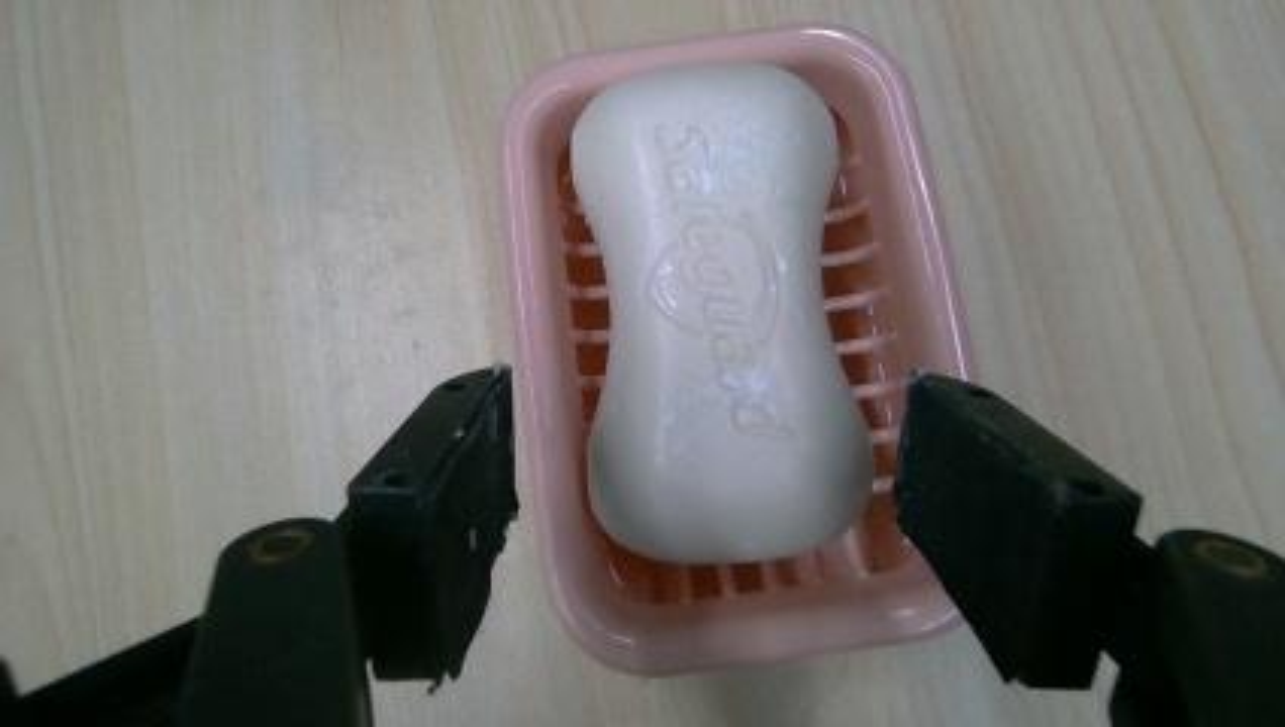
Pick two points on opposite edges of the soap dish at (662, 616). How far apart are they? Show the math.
Real size ≈ 12.0 cm
Edges: (696, 40), (779, 658)
Size in pixels = √((779 − 696)² + (658 − 40)²) = 624 px
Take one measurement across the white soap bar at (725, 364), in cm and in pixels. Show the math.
Real size ≈ 8.9 cm
Edges: (710, 66), (735, 562)
Size in pixels = √((735 − 710)² + (562 − 66)²) = 497 px
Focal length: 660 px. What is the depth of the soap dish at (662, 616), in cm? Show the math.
Distance from the camera = focal length × real size / size in pixels = 660 × 12.0 / 624 = 12.7 cm
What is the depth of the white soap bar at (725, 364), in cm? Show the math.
Distance from the camera = focal length × real size / size in pixels = 660 × 8.9 / 497 = 11.8 cm
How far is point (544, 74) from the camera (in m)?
0.134
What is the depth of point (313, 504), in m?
0.156
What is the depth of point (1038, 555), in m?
0.068
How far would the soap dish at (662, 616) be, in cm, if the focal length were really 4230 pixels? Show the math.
Distance from the camera = focal length × real size / size in pixels = 4230 × 12.0 / 624 = 81.3 cm
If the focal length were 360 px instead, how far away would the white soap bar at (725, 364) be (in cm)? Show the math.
Distance from the camera = focal length × real size / size in pixels = 360 × 8.9 / 497 = 6.4 cm
